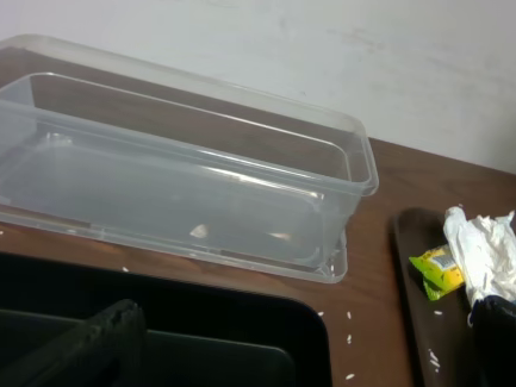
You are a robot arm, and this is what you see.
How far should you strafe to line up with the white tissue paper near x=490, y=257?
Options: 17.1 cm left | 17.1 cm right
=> 17.1 cm right
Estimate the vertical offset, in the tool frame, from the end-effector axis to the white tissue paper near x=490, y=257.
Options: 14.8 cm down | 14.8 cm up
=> 14.8 cm down
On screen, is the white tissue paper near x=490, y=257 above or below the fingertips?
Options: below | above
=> above
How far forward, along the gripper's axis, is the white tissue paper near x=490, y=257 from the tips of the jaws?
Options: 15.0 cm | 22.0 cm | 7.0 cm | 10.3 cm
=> 22.0 cm
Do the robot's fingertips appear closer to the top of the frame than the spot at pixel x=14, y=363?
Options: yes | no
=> yes
